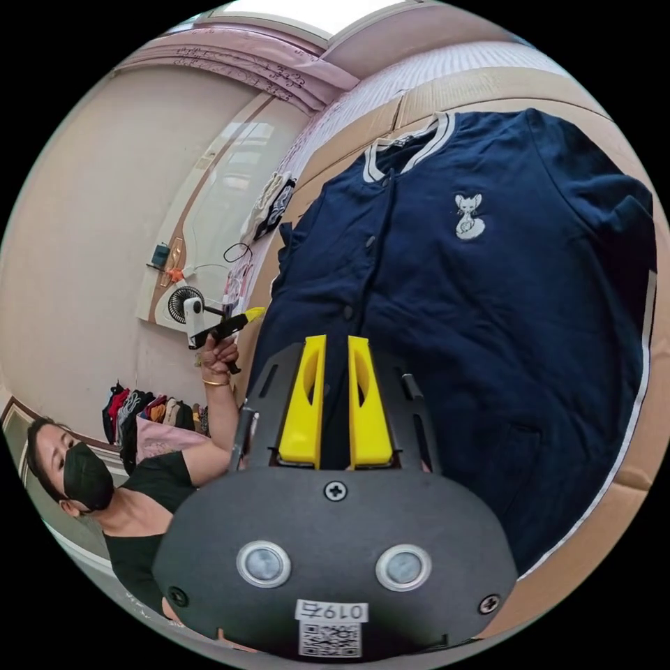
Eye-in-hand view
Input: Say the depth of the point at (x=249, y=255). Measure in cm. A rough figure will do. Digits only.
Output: 100
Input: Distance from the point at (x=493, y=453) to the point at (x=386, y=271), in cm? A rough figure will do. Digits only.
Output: 22
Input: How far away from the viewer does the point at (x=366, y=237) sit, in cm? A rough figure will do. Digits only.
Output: 27
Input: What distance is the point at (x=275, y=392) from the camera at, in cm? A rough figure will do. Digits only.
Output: 8
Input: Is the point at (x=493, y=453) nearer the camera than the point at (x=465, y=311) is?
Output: Yes
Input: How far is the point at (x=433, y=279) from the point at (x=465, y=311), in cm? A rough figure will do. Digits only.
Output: 5
